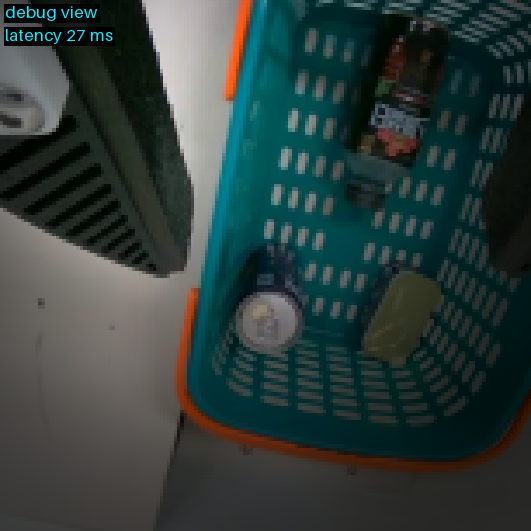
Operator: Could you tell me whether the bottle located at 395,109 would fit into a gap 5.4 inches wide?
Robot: yes
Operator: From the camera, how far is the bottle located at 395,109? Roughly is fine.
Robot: 17 inches
